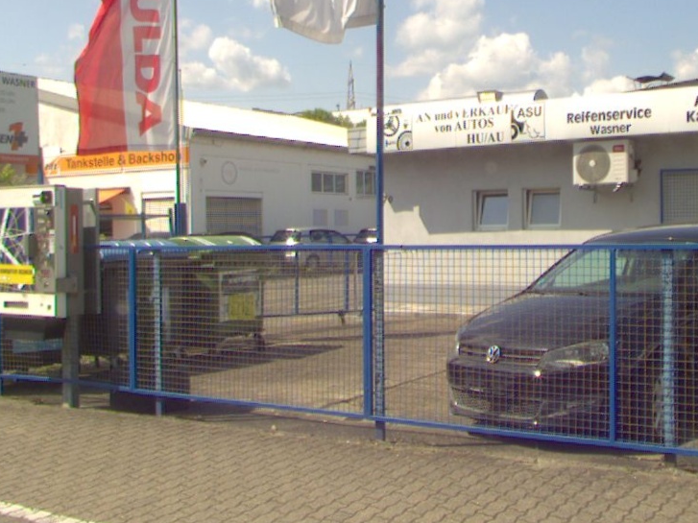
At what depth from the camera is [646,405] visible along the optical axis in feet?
19.4

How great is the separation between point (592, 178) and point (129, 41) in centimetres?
717

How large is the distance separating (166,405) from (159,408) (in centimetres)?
19

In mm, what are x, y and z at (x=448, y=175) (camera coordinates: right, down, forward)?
(1784, -1481, 16608)

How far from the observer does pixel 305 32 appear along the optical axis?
253 inches

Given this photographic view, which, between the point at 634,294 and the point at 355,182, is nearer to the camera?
the point at 634,294

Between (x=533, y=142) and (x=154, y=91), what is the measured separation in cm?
591

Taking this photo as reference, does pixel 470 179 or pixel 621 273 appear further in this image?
pixel 470 179

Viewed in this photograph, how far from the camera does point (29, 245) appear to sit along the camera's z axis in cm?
777

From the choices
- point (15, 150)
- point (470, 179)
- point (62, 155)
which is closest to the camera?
point (15, 150)

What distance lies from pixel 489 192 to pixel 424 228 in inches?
52.3

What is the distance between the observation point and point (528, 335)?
584 cm

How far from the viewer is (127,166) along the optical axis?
105 ft

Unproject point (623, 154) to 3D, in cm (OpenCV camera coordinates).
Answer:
(422, -157, 1419)

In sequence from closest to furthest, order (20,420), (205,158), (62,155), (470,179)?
(20,420)
(470,179)
(205,158)
(62,155)

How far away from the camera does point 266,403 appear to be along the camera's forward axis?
8395mm

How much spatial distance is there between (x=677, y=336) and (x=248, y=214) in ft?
92.4

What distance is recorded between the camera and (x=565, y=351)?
228 inches

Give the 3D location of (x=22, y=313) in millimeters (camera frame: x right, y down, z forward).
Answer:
(-2657, 405, 7942)

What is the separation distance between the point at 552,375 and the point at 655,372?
860 millimetres

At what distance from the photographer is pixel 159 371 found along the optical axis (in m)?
7.52

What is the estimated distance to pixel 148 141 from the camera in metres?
13.1

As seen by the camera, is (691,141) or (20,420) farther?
(691,141)
